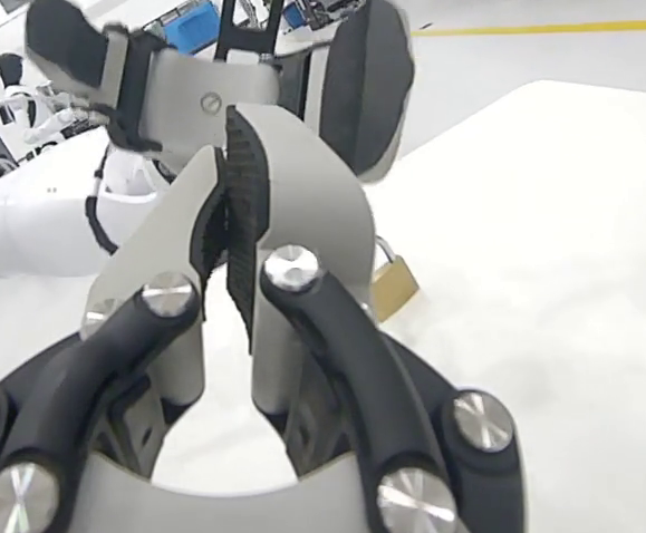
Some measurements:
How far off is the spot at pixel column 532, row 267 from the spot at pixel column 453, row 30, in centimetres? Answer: They're about 430.9 cm apart.
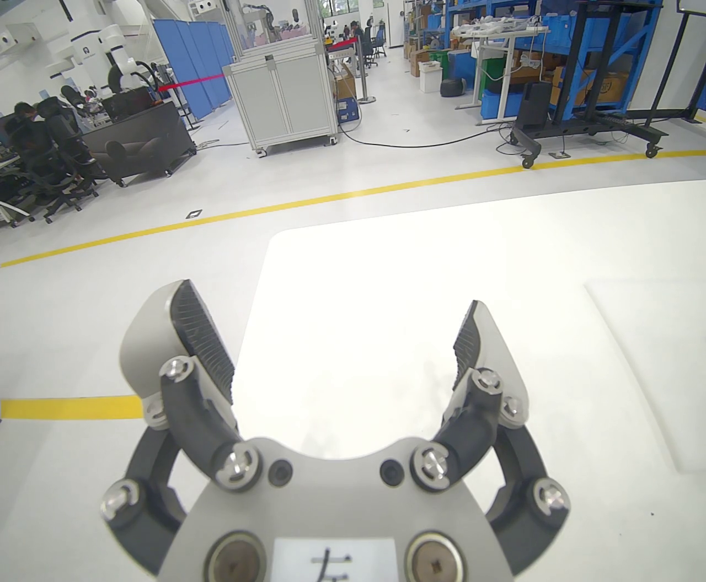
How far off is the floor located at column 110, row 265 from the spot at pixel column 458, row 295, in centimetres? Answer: They're about 253.8 cm apart.
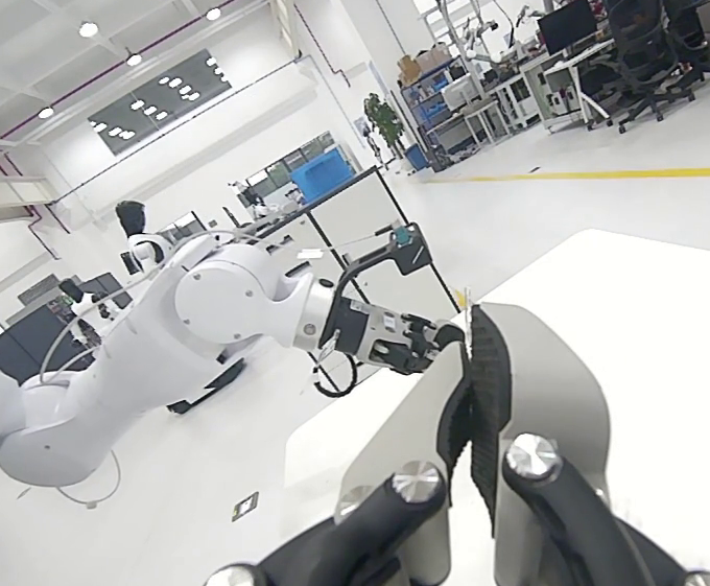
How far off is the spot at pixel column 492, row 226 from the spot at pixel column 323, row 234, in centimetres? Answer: They're about 188.4 cm apart.
